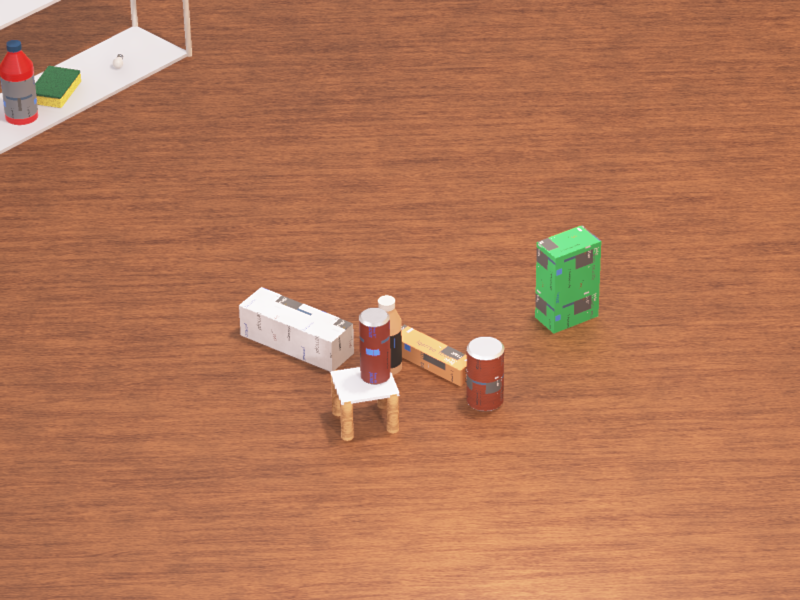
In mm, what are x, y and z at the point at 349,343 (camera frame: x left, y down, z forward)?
(92, 79, 4827)

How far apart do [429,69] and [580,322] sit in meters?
0.957

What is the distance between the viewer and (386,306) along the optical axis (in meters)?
4.723

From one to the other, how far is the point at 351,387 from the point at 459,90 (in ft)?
3.778

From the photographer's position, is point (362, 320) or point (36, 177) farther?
point (36, 177)

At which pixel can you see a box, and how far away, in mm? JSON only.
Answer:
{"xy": [567, 279], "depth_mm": 4842}

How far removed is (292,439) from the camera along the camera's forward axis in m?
4.654

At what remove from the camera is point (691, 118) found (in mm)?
5495

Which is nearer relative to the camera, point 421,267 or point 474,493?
point 474,493

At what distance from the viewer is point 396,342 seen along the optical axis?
4764 millimetres

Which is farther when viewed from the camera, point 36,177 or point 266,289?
point 36,177

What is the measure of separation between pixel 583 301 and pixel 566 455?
394mm

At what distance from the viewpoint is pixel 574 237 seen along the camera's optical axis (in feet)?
15.905

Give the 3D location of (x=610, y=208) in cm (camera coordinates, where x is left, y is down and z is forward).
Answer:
(-41.4, -18.0, 522.9)

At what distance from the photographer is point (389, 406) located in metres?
4.632

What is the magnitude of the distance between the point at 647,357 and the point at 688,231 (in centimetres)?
41.8

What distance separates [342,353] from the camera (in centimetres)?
481.7

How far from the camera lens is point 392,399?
4.621 metres
